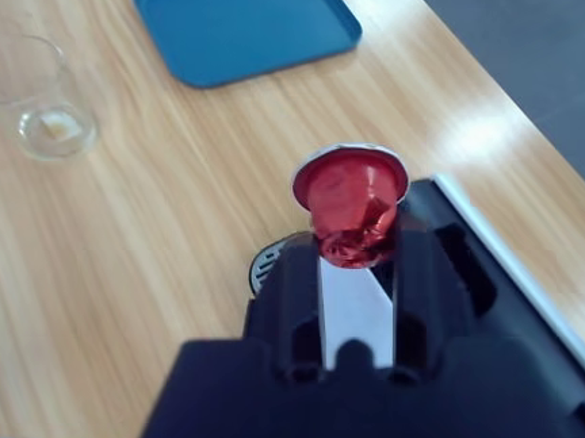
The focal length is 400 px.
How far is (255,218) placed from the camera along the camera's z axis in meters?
0.40

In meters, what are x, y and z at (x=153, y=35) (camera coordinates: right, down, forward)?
(-0.152, -0.203, 0.490)

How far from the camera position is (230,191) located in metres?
0.42

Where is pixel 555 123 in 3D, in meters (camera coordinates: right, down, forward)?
(1.074, -0.397, 1.544)

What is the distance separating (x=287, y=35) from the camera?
0.53 m

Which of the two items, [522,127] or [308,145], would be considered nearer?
[308,145]

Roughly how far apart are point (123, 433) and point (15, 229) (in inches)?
7.90

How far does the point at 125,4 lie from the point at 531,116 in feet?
5.11

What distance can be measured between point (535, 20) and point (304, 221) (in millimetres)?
2081

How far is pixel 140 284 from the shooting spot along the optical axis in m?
0.36

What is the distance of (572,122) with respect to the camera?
155.7 cm

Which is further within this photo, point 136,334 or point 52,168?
point 52,168

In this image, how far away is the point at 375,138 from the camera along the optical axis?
46.3 cm

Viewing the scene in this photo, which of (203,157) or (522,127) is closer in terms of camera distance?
(203,157)

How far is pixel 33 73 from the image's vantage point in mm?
465

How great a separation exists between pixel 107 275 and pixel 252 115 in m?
0.22

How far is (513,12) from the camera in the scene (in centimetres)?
186.2

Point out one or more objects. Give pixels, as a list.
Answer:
- small red capsule [350,206]
